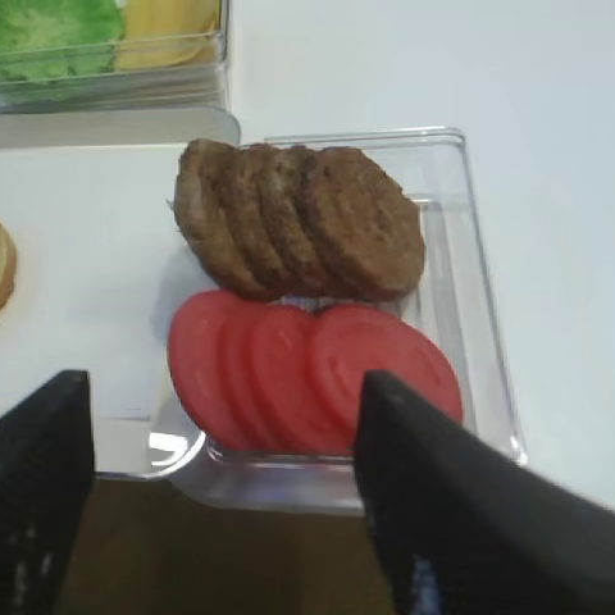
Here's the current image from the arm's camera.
From the lens, the red tomato slice at <278, 340> is about 0.298 m away.
With respect to the fingers, the red tomato slice at <278, 340> is located on the right.
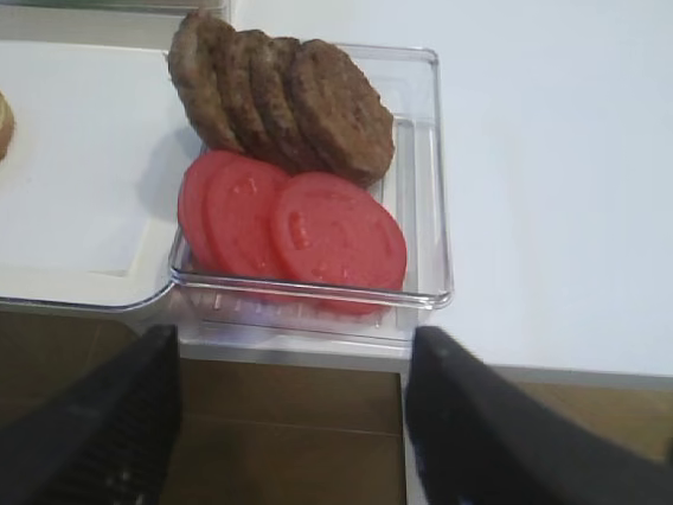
From the lens, the red tomato slice at <242, 190> is about 0.295 m away.
With respect to the fingers, the red tomato slice at <242, 190> is located on the left.
